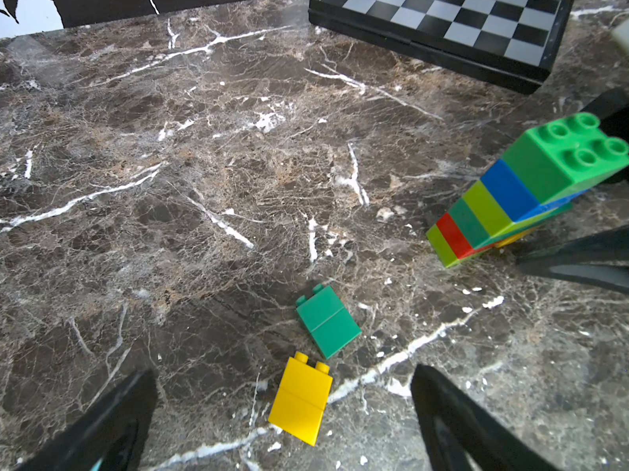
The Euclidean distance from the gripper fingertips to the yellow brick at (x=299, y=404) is 3.8 inches.
